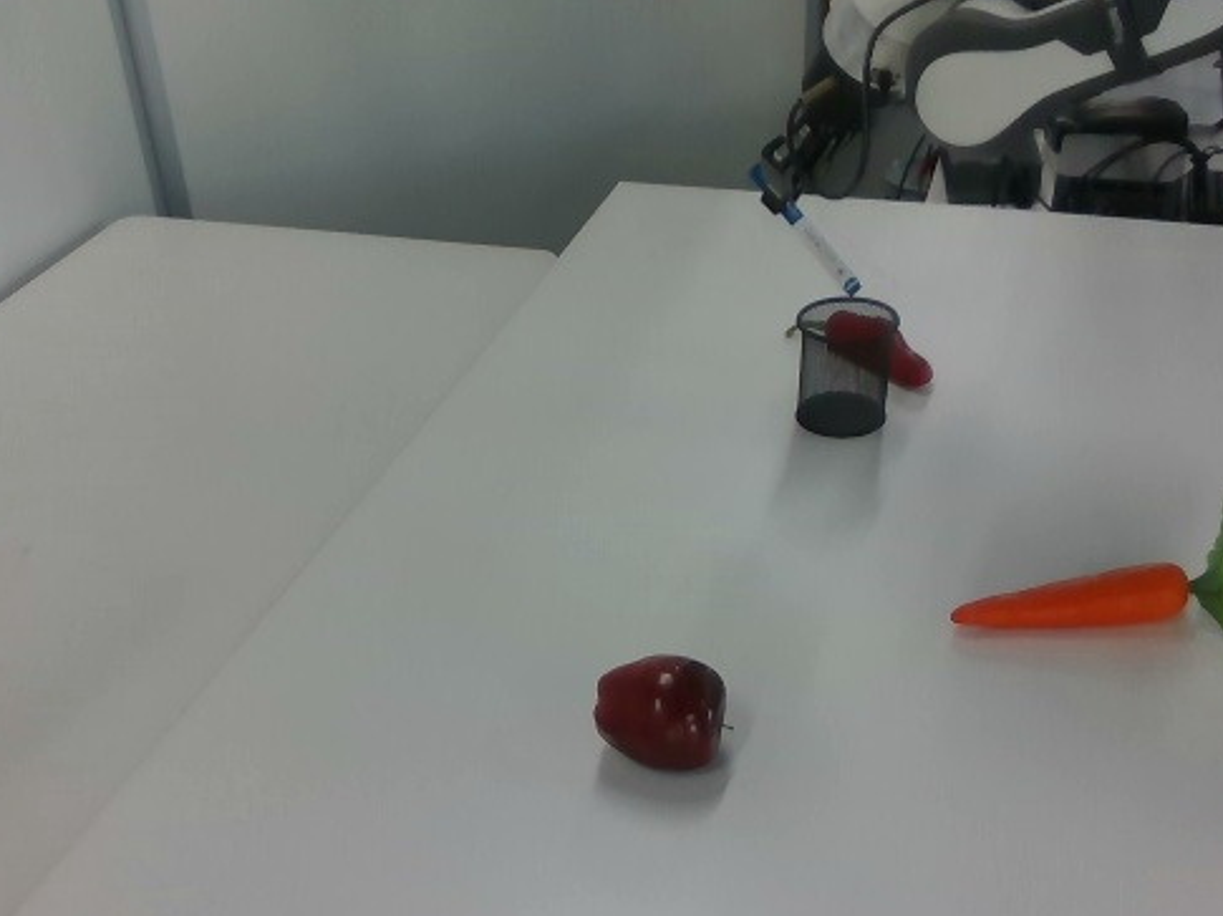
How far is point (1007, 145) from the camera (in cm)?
106.3
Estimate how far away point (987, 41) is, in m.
1.019
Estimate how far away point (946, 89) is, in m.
1.041
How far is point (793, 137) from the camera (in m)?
1.250
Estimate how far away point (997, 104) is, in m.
1.032
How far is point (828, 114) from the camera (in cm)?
122.4
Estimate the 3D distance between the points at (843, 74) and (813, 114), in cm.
3.9
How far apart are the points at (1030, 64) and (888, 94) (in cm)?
20.5
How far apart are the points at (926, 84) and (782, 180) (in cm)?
23.9
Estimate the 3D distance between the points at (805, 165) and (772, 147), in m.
0.052
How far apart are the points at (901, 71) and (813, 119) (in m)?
0.088
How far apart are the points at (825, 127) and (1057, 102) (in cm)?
26.0
